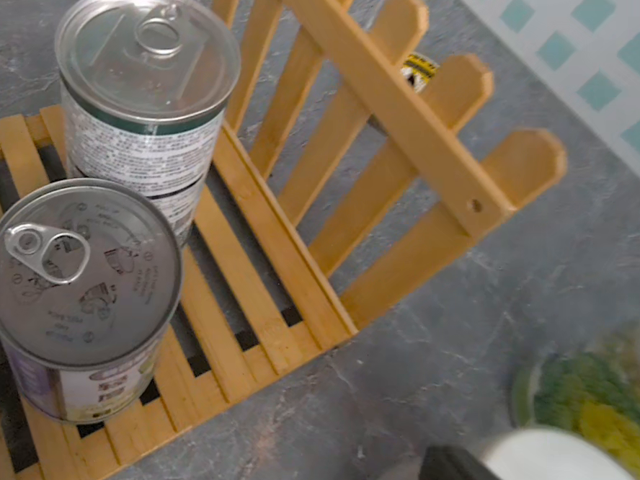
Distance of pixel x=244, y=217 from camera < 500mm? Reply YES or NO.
YES
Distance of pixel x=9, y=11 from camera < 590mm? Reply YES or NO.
YES
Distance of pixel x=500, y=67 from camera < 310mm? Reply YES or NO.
NO
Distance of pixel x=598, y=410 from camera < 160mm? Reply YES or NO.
NO
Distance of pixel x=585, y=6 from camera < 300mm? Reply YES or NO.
NO
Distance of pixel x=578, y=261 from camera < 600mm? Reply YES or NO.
YES
